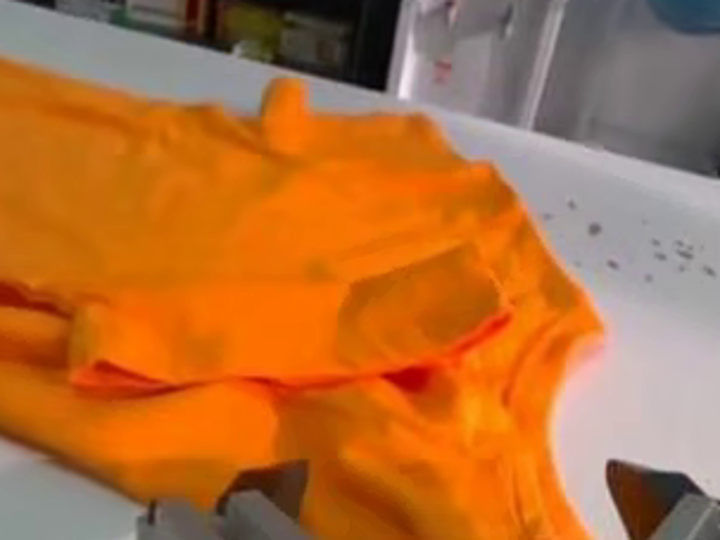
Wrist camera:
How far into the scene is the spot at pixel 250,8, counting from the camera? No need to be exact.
roughly 183 centimeters
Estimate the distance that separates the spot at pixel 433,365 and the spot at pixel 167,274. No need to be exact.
roughly 13 centimeters
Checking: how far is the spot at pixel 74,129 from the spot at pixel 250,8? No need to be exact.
roughly 146 centimeters
